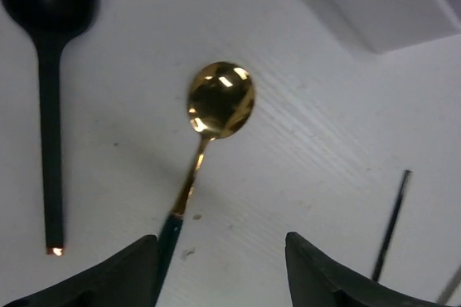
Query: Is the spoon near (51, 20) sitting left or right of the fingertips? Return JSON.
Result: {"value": "left"}
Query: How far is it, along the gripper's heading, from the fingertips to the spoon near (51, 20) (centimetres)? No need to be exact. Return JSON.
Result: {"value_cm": 9}
